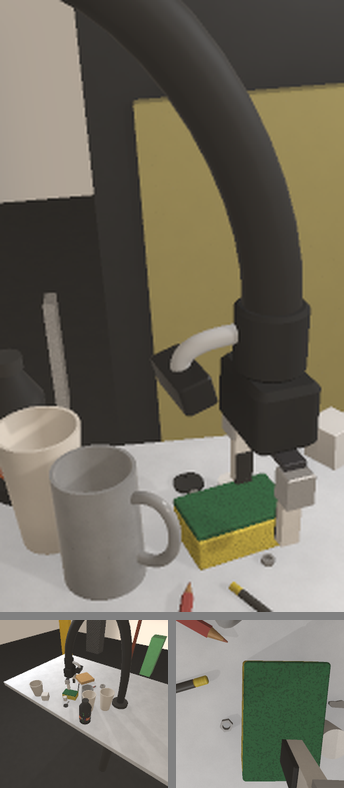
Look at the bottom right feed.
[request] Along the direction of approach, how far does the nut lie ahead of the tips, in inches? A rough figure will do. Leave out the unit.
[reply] 2
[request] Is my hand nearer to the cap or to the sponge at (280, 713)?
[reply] sponge
